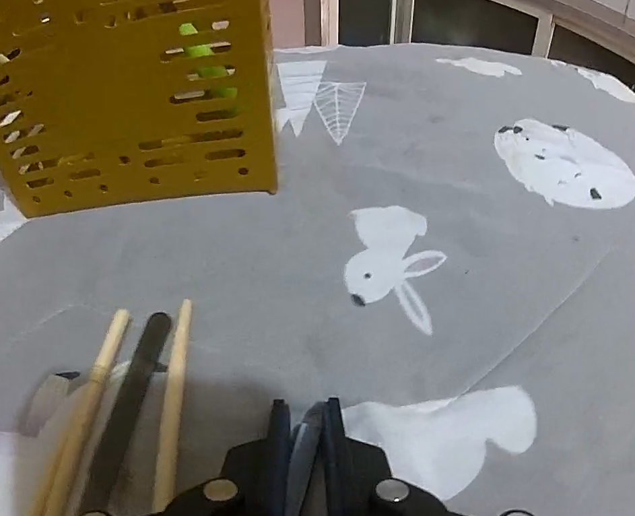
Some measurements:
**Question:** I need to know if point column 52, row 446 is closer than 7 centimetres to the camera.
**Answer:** no

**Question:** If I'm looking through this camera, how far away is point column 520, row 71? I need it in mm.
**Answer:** 317

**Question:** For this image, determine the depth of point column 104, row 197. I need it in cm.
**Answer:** 19.3

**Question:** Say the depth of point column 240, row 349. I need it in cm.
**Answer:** 14.0

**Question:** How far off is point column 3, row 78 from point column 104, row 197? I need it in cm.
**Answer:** 8.4

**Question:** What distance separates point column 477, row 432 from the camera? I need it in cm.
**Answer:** 11.8

